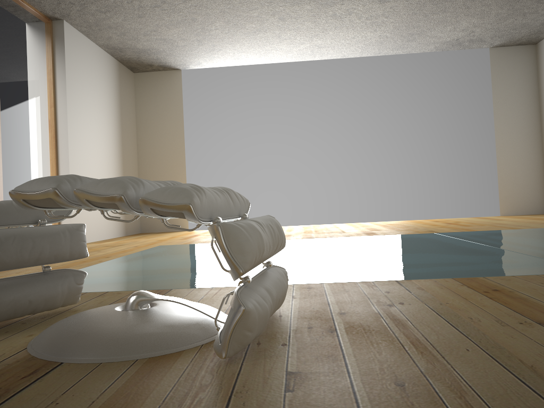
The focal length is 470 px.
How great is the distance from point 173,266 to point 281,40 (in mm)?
4184

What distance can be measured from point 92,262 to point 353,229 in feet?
10.2

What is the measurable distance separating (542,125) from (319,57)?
11.0 feet

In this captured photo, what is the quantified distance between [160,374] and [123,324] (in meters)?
0.26

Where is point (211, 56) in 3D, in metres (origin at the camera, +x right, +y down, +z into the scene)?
(-0.85, -1.87, 6.61)

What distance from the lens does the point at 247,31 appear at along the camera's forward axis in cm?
573

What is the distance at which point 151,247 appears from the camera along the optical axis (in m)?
4.23

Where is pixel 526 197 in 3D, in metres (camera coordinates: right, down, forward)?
(3.65, 0.12, 6.76)

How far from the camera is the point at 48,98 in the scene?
16.4 ft

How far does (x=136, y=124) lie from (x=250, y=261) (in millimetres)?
6594

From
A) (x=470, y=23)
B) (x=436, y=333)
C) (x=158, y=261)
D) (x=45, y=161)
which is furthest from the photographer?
(x=470, y=23)

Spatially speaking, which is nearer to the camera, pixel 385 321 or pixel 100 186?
pixel 100 186

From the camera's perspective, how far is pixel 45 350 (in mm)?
1126

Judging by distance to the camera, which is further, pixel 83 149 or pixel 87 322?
pixel 83 149

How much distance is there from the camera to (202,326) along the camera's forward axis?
121 centimetres

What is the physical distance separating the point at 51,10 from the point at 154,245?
2678 millimetres

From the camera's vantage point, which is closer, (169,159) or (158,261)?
(158,261)

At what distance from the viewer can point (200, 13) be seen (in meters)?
5.13

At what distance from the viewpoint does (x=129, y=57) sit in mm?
6475

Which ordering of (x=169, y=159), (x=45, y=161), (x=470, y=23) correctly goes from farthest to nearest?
(x=169, y=159) → (x=470, y=23) → (x=45, y=161)

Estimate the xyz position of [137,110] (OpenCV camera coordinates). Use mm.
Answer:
(-2047, -1207, 7187)

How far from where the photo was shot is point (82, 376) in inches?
38.1

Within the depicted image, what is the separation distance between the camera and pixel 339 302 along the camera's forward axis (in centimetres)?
155
